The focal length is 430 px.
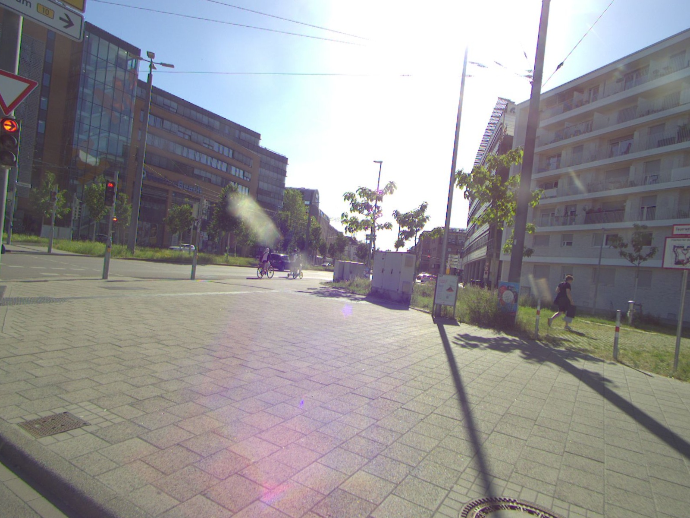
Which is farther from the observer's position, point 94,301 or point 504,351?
point 94,301

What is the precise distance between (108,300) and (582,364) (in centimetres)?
967

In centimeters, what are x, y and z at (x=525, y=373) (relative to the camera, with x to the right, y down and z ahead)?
(272, 166, 633)

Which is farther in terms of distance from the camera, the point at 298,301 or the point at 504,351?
the point at 298,301

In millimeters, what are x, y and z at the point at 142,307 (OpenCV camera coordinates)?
(-4235, 982, 8902)

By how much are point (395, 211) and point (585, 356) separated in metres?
25.6

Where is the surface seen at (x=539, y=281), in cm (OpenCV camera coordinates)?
(2033, 227, 4428)

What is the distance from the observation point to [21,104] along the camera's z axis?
780 centimetres

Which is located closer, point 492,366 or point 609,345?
point 492,366

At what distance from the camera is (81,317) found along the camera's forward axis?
723 centimetres

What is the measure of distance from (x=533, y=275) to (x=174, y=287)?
133ft

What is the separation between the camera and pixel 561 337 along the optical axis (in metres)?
11.2

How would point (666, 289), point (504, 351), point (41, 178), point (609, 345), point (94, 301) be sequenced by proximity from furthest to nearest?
point (41, 178), point (666, 289), point (609, 345), point (94, 301), point (504, 351)

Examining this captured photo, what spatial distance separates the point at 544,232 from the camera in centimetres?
4361

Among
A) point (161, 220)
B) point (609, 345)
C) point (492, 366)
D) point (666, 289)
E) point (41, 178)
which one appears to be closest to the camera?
point (492, 366)

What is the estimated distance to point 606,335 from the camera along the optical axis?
13078 millimetres

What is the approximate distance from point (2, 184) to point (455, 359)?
208 feet

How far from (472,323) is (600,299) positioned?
1261 inches

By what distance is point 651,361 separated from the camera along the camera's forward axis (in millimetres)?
8618

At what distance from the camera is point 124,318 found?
742 cm

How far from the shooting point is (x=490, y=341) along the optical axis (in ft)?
29.7

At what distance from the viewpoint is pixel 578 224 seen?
39745 mm

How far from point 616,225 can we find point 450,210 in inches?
1183
